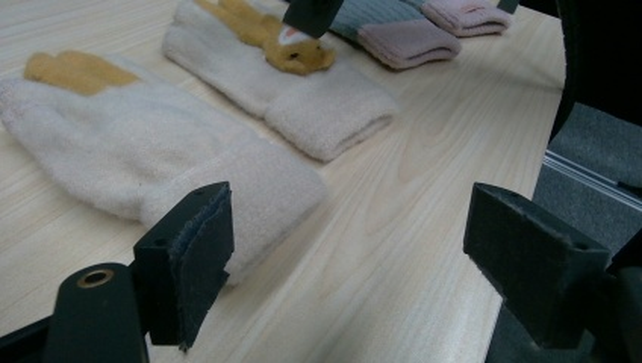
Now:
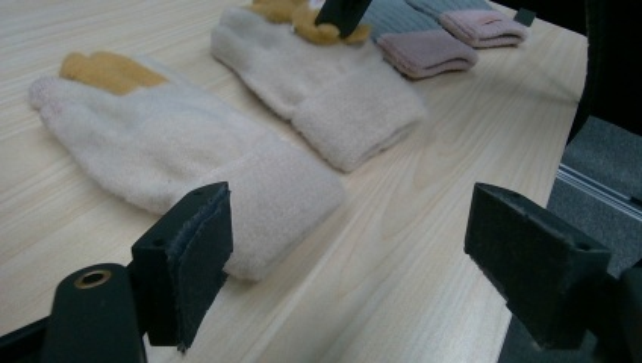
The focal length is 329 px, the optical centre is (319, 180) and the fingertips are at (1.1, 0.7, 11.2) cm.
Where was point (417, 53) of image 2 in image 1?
[399, 44]
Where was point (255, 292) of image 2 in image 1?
[233, 297]
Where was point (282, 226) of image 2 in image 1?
[259, 226]
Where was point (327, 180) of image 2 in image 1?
[307, 177]
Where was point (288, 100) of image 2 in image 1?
[260, 98]
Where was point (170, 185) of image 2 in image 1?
[141, 188]
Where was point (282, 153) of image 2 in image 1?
[260, 151]
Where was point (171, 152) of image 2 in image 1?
[142, 153]
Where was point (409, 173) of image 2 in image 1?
[393, 166]
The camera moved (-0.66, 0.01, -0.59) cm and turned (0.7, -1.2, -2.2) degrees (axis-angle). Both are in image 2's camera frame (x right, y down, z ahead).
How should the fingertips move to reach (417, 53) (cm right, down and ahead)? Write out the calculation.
Same point in image 1: (399, 44)
Lens distortion: small
Without the rotation = (399, 44) rotated by (-0.7, 1.2, 2.2) degrees = (411, 51)
Disparity in x = 411 − 417 = -6 px, too small to triangulate
Depth by eye ≈ 26.1 cm
Right of the camera = (x − centre x) × depth ÷ focal length = (417 − 319) × 26.1 ÷ 329 = 7.8 cm
Down from the camera = (y − centre y) × depth ÷ focal length = (53 − 180) × 26.1 ÷ 329 = -10.1 cm
Offset = (right, down, depth) − fingertips = (7.8, -10.1, 26.1) − (1.1, 0.7, 11.2) = (6.7, -10.8, 14.9) cm
Between the fingers? no
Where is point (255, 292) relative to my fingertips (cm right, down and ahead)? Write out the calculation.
Same point in image 1: (233, 297)
Lens distortion: small
Without the rotation = (233, 297) rotated by (-0.7, 1.2, 2.2) degrees = (235, 298)
Disparity in x = 235 − 255 = -20 px
Pixels from centre = 235 − 319 = -84 px
Depth = (focal length × move right − pixels from centre × move ahead) ÷ disparity = (329 × (-0.66) − (-84) × (-0.59)) ÷ (-20) = (-217.14 − 49.56) ÷ (-20) = -266.7 ÷ (-20) = 13.3 cm
Right of the camera = (x − centre x) × depth ÷ focal length = (255 − 319) × 13.3 ÷ 329 = -2.6 cm
Down from the camera = (y − centre y) × depth ÷ focal length = (292 − 180) × 13.3 ÷ 329 = 4.5 cm
Offset = (right, down, depth) − fingertips = (-2.6, 4.5, 13.3) − (1.1, 0.7, 11.2) = (-3.7, 3.8, 2.1) cm
Between the fingers? no
